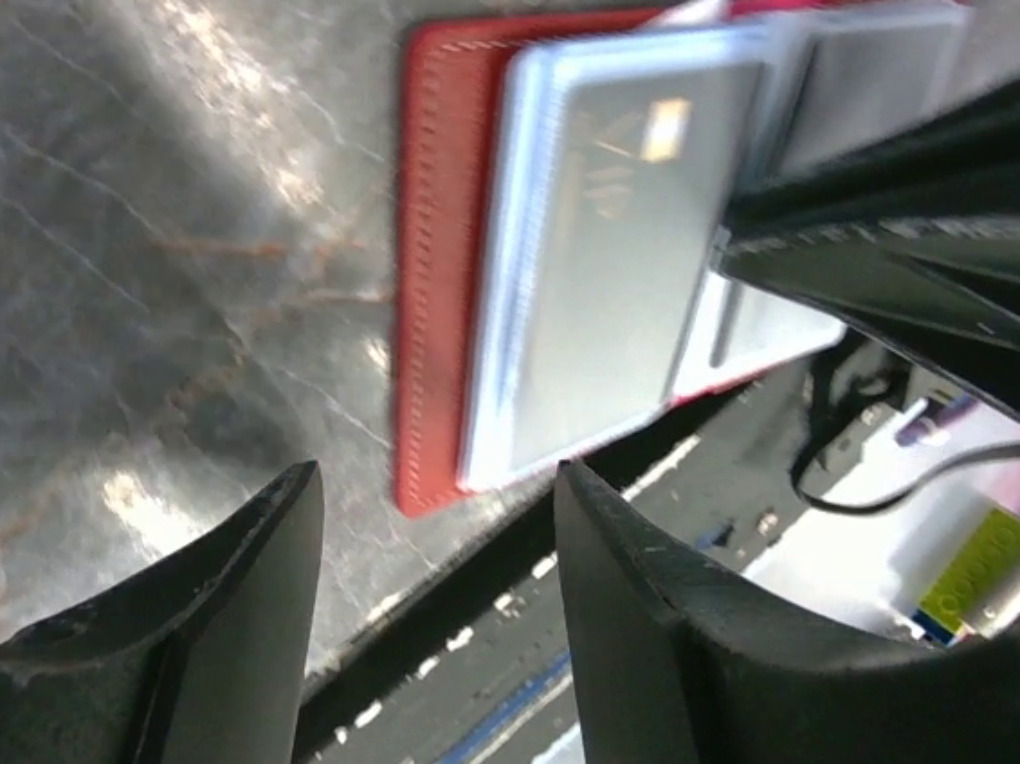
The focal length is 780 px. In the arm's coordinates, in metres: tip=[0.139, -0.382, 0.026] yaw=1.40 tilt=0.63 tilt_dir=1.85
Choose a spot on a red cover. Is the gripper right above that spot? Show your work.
Red cover: pixel (460, 49)
Where the gripper would land: (387, 429)
Offset right in the image ≈ 0.015 m
Offset up in the image ≈ 0.074 m
Image right, in the arm's axes = (cos(yaw), sin(yaw)) = (cos(1.40), sin(1.40)) = (0.170, 0.985)
Image up, in the arm's axes = (-sin(yaw), cos(yaw)) = (-0.985, 0.170)
Move = offset right · image right + offset up · image up = 0.015 · (0.170, 0.985) + 0.074 · (-0.985, 0.170) = (-0.070, 0.027) m
Goal = tip + move = (0.139, -0.382) + (-0.070, 0.027) = (0.069, -0.355) m
Length of the move = √((-0.070)² + 0.027²) = 0.075 m
Lined up (within 0.02 m)? 0.075 ≥ 0.02, so no
